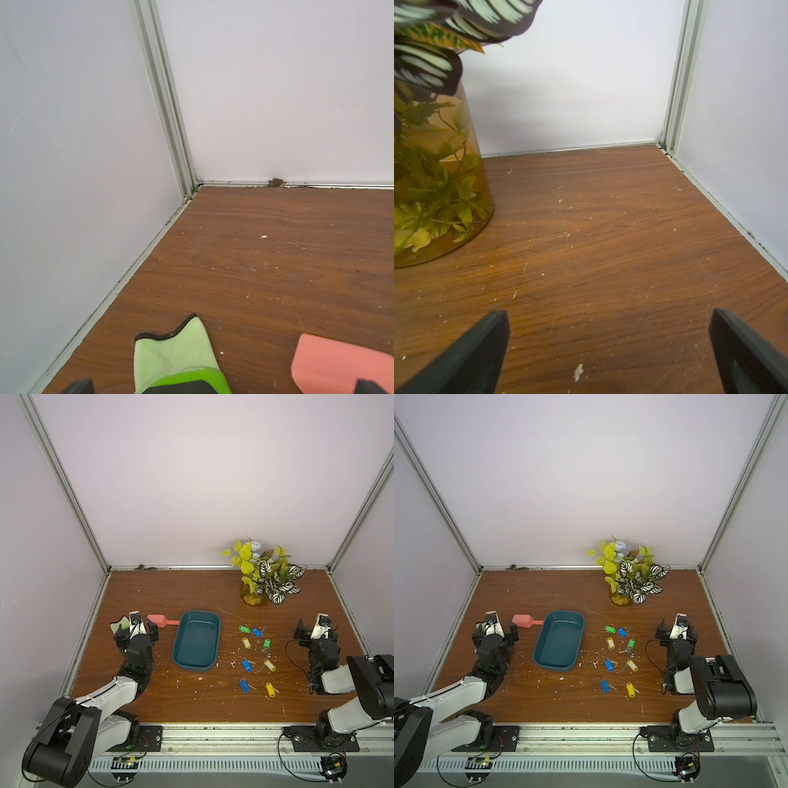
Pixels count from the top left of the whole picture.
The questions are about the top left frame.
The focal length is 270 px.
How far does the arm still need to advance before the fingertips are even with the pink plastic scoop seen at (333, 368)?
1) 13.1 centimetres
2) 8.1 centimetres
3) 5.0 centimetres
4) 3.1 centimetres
2
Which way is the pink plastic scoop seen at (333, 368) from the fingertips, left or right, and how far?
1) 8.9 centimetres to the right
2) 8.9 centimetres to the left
1
